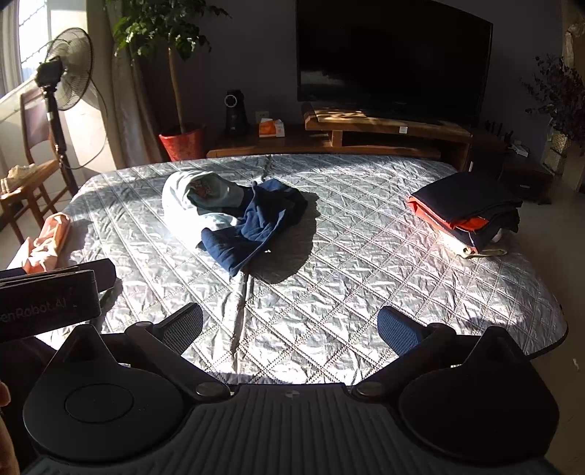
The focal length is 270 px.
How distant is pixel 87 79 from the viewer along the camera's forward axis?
2.549 ft

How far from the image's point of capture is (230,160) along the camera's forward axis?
2.523 ft

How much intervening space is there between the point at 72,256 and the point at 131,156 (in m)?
0.975

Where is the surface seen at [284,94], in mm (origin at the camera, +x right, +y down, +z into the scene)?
(-41, -763, 1231)

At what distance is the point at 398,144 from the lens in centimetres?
120.0

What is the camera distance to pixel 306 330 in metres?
0.359

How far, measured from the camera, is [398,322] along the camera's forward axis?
10.8 cm

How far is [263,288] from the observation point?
41.7 centimetres

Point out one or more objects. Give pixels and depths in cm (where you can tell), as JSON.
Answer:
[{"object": "dark TV", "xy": [391, 54], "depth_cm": 100.0}, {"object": "grey quilted cover", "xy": [365, 263], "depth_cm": 45.2}, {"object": "navy blue garment", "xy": [252, 226], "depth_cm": 48.3}, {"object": "wooden TV bench", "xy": [384, 124], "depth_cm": 111.9}, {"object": "crumpled pale blue garment", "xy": [187, 208], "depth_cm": 47.1}, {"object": "peach garment", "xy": [48, 237]}]

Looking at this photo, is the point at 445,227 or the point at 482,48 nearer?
the point at 445,227

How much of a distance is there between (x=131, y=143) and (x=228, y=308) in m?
1.258

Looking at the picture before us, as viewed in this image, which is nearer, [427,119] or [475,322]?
[475,322]

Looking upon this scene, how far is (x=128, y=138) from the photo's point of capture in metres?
1.164

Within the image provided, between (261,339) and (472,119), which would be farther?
(472,119)

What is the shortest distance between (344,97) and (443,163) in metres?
0.643

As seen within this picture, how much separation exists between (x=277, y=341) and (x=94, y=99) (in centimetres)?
140.0

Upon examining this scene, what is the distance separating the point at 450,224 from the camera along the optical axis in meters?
0.410

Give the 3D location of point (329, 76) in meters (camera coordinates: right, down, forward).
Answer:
(0.173, -0.792, 1.100)
